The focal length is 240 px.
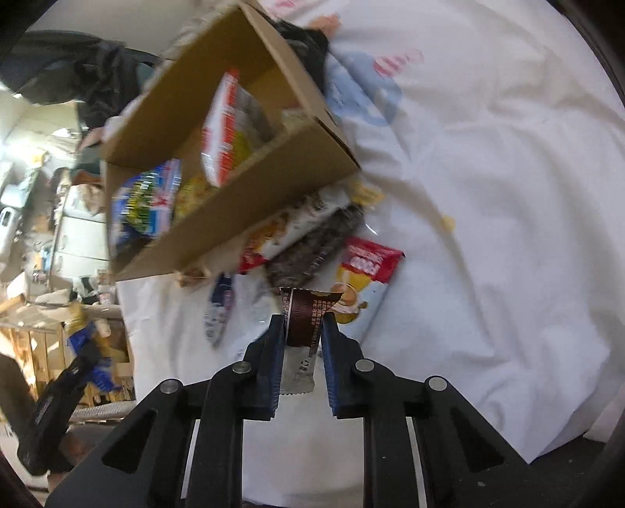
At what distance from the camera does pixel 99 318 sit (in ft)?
3.566

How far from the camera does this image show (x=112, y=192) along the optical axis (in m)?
0.242

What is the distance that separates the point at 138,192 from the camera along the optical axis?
209mm

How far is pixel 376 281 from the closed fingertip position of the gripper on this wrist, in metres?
0.051

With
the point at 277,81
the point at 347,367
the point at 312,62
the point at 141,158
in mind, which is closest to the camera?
the point at 347,367

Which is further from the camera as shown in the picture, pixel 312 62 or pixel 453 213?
pixel 312 62

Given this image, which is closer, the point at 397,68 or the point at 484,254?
the point at 484,254

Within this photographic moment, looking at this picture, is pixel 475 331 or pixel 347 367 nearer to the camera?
pixel 347 367

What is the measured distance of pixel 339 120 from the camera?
0.624 feet

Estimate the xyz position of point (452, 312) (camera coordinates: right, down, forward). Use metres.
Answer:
(0.087, 0.030, 0.118)

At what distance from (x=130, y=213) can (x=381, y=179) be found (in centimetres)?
23.7

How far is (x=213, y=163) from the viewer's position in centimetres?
13.0

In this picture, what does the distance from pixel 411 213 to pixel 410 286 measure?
0.152ft

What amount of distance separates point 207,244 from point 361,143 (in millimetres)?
166

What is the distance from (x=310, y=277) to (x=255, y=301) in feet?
0.179

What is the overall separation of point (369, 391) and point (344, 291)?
8.9 centimetres

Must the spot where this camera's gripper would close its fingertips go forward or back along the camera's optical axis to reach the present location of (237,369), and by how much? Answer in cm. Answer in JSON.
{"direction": "back", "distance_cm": 5.5}

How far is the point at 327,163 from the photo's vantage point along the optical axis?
5.62 inches

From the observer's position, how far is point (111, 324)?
121.6cm

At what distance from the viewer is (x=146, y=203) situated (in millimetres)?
211

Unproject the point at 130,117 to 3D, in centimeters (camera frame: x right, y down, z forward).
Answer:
(-20.5, -17.0, 19.3)

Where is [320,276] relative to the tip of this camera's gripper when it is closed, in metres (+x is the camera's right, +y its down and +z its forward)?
(0.011, -0.025, 0.037)

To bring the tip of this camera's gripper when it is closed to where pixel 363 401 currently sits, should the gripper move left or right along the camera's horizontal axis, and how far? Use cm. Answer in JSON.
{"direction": "right", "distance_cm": 1.8}

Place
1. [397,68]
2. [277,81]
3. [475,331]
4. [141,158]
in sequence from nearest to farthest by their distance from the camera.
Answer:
[475,331] < [397,68] < [277,81] < [141,158]

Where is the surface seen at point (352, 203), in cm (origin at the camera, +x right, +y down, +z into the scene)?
(3.5, -4.0, 16.4)

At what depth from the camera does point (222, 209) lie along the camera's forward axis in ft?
0.503

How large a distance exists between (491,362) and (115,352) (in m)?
1.949
